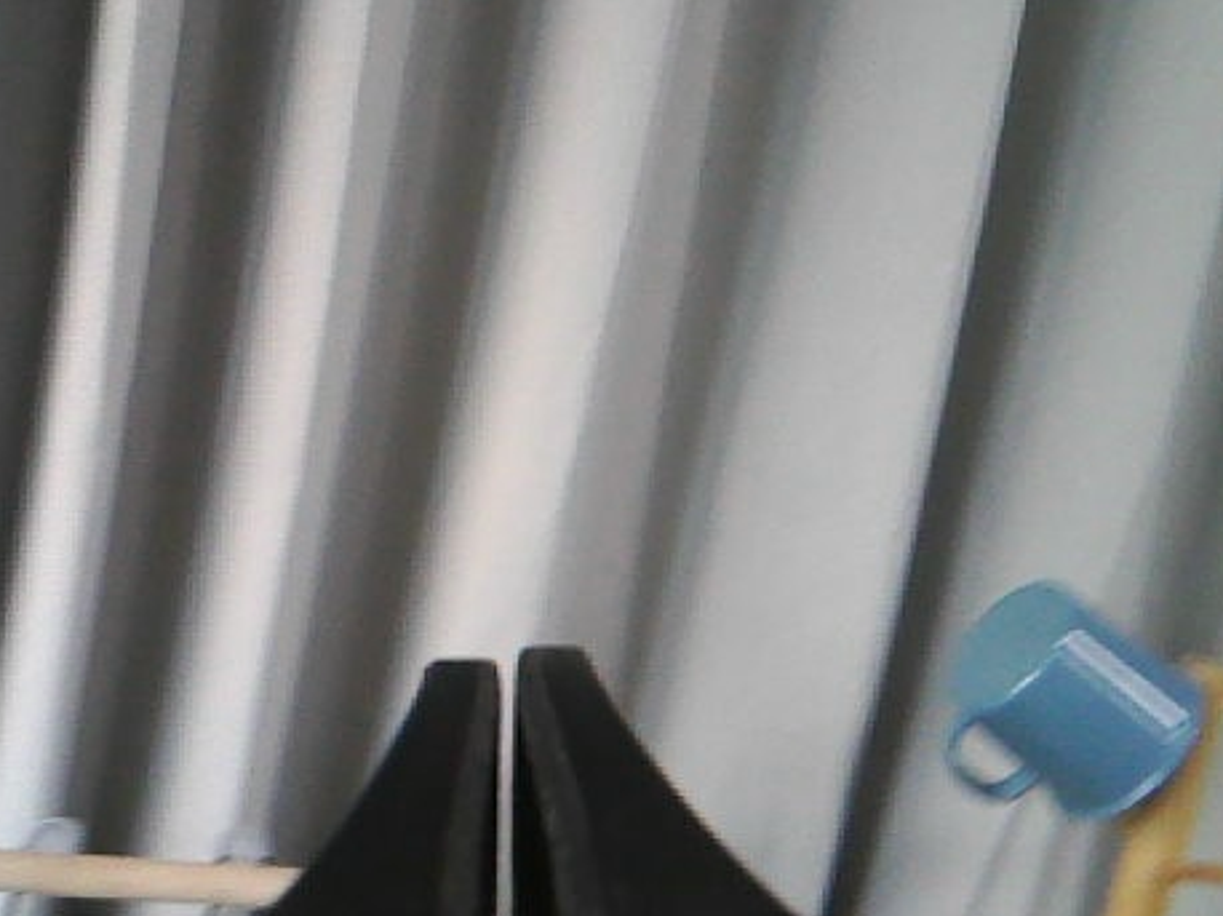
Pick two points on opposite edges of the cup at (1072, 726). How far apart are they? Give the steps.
Actual size ≈ 11.0 cm
Endpoints: (960, 648), (1157, 786)
Apparent size = √((1157 - 960)² + (786 - 648)²) = 241 px
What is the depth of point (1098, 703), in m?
0.54
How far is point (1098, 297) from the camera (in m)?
0.64
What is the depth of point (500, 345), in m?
0.57
